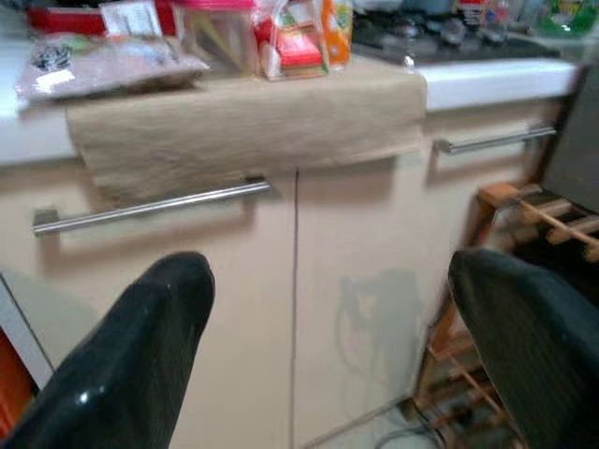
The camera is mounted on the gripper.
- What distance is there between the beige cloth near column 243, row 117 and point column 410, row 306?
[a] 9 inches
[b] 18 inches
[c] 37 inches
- b
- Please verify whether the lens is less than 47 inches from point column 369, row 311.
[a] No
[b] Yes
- b
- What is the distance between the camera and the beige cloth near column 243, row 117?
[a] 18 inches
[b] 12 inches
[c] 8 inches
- b
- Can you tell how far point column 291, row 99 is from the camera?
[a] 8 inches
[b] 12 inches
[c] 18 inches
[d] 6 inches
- b
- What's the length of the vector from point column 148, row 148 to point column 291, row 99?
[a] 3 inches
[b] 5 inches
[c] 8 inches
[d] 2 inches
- b
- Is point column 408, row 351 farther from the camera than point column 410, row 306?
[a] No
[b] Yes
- b
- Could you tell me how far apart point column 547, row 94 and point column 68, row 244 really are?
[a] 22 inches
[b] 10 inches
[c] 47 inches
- a
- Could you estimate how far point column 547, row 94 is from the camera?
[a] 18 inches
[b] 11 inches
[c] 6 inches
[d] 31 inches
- a
